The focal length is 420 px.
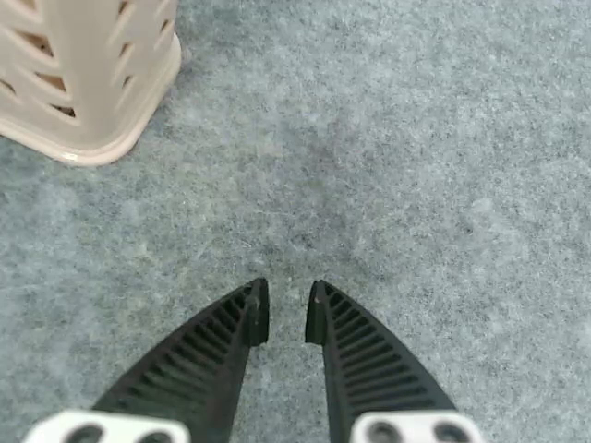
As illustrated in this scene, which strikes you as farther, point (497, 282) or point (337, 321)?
point (497, 282)

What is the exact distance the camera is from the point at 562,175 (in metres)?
0.232

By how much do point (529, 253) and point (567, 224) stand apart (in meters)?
0.034

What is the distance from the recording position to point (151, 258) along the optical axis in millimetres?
150

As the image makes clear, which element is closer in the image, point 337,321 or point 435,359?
point 337,321

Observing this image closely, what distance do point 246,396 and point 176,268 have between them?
0.170ft

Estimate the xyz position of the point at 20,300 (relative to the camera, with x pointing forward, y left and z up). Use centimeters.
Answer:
(13.3, 9.1, -2.5)

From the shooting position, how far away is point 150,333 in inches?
5.62

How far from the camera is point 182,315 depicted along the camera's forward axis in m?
0.148

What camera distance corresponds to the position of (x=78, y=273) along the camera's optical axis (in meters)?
0.141

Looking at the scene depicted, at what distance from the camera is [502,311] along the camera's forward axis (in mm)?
194

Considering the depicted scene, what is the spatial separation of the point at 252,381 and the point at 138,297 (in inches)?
1.97

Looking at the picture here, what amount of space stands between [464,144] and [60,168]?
7.18 inches

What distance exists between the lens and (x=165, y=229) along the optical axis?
0.505 feet

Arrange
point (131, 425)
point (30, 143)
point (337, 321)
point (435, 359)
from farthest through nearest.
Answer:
1. point (435, 359)
2. point (30, 143)
3. point (337, 321)
4. point (131, 425)

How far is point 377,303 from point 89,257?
11.1cm

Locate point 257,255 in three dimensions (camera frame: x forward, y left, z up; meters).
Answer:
(0.163, 0.019, -0.013)

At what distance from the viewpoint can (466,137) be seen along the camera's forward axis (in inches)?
8.50

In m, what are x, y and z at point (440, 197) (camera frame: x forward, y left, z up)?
(0.200, -0.065, 0.012)

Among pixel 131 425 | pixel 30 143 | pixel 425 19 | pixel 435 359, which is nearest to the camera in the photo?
pixel 131 425

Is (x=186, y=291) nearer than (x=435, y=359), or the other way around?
(x=186, y=291)

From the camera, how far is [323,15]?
0.207m
